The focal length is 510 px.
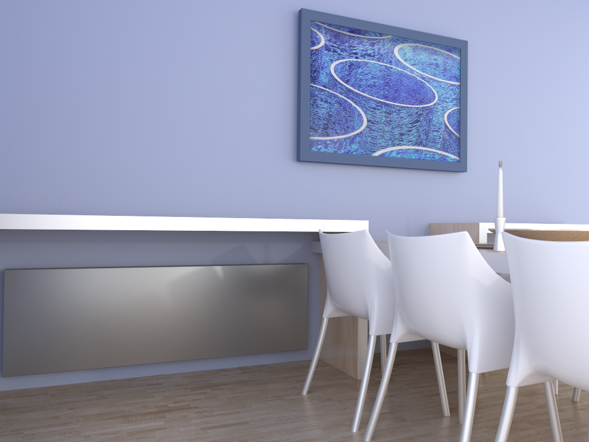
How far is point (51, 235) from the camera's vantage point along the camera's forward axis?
2537 mm

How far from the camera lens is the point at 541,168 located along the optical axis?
387cm

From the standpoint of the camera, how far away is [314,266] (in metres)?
3.11

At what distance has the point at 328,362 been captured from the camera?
3.00 meters

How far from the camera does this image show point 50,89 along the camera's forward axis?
2540mm

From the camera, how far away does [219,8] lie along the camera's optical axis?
2.89 meters

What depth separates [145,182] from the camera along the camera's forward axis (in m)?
2.72

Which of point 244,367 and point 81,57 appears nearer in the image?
point 81,57

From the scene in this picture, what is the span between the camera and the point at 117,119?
105 inches

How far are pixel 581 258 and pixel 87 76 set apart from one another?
2.39 metres

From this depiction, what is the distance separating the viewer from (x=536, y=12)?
3.87 m

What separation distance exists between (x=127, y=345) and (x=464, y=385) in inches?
64.2

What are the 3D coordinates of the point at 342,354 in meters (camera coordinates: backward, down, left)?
(-2.85, 0.74, -0.27)

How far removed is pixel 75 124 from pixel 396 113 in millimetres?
1902

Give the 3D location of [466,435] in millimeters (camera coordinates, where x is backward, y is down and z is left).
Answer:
(-1510, 634, -508)

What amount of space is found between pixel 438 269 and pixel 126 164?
1.77 metres

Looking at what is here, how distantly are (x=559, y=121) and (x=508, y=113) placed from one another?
535 millimetres

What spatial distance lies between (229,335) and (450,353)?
56.4 inches

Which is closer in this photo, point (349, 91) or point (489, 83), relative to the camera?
point (349, 91)

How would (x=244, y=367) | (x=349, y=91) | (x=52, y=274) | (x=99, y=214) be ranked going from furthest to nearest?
(x=349, y=91), (x=244, y=367), (x=99, y=214), (x=52, y=274)

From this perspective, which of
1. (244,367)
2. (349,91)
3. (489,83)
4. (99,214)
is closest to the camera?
(99,214)

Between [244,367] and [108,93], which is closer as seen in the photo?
[108,93]

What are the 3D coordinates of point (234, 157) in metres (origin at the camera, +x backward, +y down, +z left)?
(-2.92, -0.36, 0.34)
